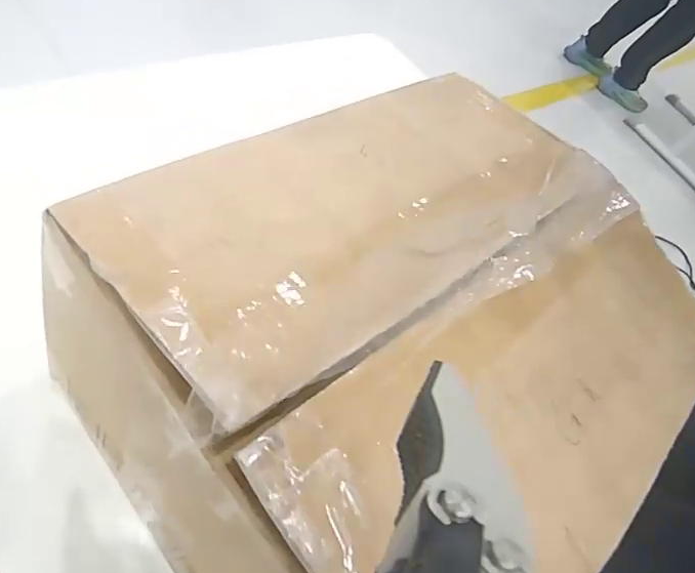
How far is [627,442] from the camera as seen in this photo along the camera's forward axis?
9.80 inches

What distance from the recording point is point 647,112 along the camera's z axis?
311.8cm

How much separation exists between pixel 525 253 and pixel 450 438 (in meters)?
0.185

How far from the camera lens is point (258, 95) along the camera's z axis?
1.826ft

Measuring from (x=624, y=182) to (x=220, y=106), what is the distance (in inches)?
93.90

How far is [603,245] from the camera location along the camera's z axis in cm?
32.3

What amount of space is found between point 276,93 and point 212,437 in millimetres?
501

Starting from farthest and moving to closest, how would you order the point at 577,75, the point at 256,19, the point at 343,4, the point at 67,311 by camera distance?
the point at 577,75, the point at 343,4, the point at 256,19, the point at 67,311

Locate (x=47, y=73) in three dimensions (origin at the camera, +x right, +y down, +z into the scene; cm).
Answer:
(-81.9, -61.6, 125.9)

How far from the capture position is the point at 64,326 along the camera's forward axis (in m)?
0.205

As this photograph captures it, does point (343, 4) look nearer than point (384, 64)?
No

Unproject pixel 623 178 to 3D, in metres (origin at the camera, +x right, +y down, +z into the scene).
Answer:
(1.160, -0.451, 2.534)

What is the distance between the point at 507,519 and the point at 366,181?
0.185 m

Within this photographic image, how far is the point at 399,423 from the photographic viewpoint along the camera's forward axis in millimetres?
183

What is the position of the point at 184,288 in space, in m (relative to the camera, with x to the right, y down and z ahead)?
(-0.056, 0.000, 0.168)

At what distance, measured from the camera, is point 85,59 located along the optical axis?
53.68 inches

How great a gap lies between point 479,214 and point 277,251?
4.66 inches

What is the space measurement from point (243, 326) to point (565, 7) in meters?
4.034

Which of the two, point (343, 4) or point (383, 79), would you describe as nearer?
point (383, 79)

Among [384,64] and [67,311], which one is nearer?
[67,311]

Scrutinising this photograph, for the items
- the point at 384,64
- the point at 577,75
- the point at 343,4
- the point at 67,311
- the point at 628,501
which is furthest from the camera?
the point at 577,75

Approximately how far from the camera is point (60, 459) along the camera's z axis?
10.29 inches

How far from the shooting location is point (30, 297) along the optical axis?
307 millimetres
